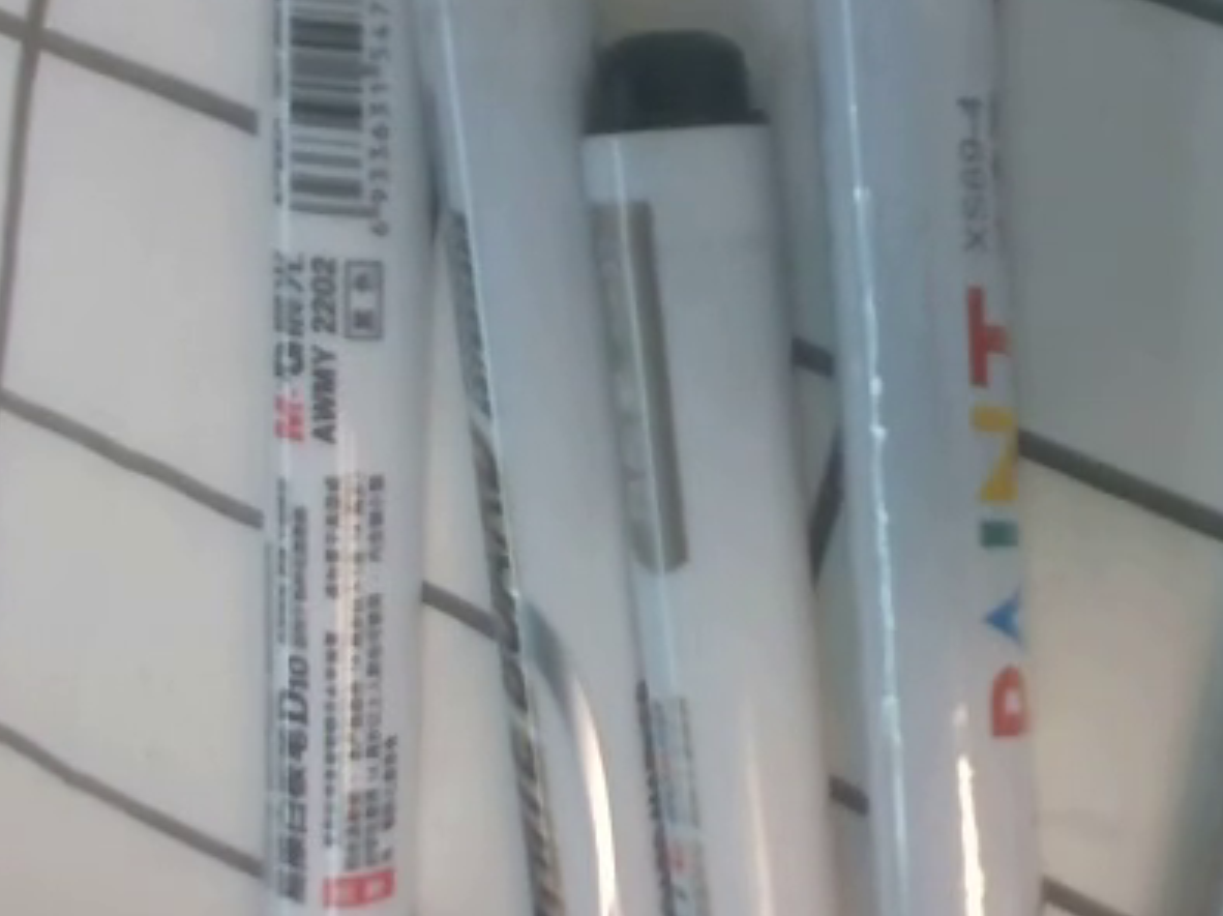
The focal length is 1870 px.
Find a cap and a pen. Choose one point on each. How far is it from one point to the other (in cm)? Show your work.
Cap: pixel (659, 79), depth ≈ 16.0 cm
Pen: pixel (349, 163), depth ≈ 17.3 cm
Difference across the image ≈ 3.0 cm
Depth difference = 17.3 - 16.0 = 1.3 cm
Distance = √(difference across the image² + depth difference²) = √(3.0² + 1.3²) = 3.3 cm
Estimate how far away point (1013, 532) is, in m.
0.165
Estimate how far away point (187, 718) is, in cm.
21.3
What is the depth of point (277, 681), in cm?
18.9
